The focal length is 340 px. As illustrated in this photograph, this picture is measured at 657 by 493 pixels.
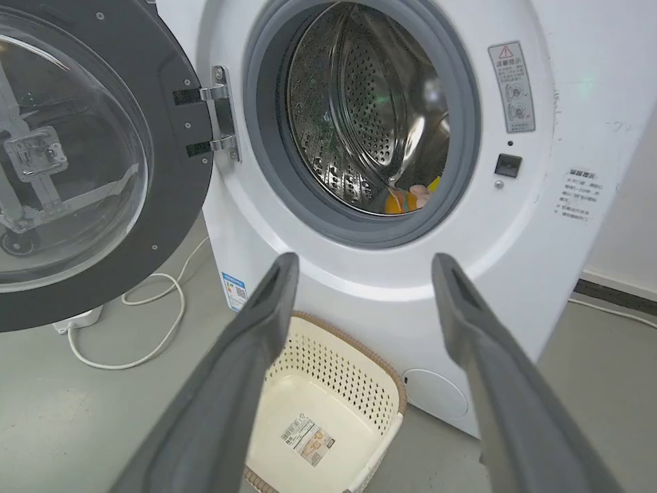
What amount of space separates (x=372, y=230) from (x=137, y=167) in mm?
318

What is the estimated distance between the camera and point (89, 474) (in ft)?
1.825

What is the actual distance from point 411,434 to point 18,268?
0.611 meters

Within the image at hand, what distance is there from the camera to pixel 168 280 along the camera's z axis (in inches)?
38.06

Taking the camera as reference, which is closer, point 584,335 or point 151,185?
point 151,185

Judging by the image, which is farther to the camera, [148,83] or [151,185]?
[151,185]

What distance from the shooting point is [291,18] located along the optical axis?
395 mm

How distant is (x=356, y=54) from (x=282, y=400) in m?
0.748

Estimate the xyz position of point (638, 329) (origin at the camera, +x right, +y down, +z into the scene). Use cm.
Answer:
(74.0, 20.0, 72.3)

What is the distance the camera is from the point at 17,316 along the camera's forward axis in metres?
0.456

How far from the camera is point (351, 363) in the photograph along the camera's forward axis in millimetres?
585

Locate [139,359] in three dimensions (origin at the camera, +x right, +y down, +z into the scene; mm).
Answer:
(-407, 243, 748)

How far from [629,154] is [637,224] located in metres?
0.630

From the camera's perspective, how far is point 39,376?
72.2 centimetres

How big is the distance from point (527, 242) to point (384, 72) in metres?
0.547

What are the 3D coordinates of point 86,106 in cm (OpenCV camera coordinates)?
(-25.5, -14.8, 36.4)

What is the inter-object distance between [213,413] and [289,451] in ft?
1.944

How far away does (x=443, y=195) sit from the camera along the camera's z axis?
38.3 centimetres

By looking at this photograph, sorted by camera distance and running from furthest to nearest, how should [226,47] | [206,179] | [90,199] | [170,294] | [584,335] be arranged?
[170,294] → [584,335] → [206,179] → [226,47] → [90,199]

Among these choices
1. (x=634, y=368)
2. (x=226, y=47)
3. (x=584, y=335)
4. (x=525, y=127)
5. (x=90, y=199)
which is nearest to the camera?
(x=525, y=127)

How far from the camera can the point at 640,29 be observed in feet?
0.706

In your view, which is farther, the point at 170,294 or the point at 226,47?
the point at 170,294

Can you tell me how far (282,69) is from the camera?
49.1 cm
